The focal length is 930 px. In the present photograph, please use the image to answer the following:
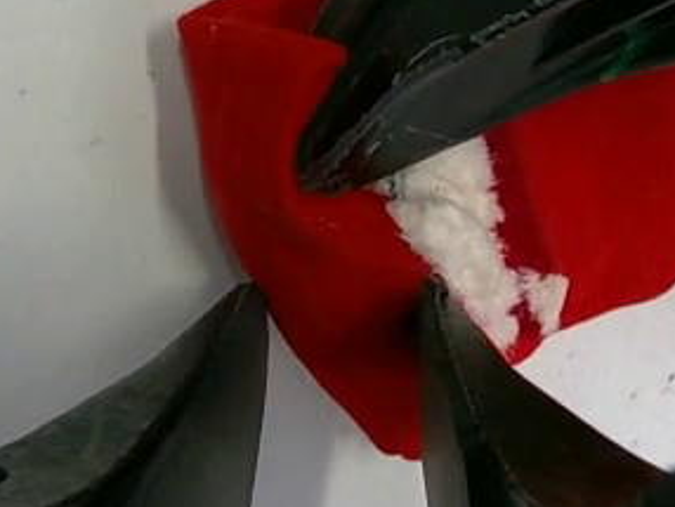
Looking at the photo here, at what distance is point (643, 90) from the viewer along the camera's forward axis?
166 mm

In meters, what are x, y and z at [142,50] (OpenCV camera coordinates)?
(-0.029, -0.030, 0.138)

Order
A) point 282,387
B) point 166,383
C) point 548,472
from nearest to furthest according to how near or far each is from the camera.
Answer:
point 548,472
point 166,383
point 282,387

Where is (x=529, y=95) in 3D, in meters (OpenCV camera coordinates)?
(0.028, -0.023, 0.131)

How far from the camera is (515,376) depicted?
0.345 ft

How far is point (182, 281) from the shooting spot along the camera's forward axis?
0.499ft

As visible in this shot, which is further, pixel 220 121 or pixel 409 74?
pixel 220 121

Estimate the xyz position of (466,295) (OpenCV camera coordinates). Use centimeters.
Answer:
(2.2, 0.7, 15.8)

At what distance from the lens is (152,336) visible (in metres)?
0.15

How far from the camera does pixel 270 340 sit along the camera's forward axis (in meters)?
0.16

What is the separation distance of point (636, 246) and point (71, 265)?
0.10 m

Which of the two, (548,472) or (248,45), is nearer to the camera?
(548,472)

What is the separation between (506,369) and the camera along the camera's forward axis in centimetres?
10.8

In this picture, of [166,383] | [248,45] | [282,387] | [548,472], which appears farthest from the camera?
[282,387]

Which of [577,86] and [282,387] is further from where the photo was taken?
[282,387]

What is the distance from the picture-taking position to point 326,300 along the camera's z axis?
14.9 centimetres

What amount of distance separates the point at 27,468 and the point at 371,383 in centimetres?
8.5

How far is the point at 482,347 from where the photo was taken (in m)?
0.12

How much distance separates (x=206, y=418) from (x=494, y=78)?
57 mm

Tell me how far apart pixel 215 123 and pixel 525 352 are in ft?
0.24

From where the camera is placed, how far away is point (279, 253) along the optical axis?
14.5 cm

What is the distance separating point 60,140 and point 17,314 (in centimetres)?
2.8
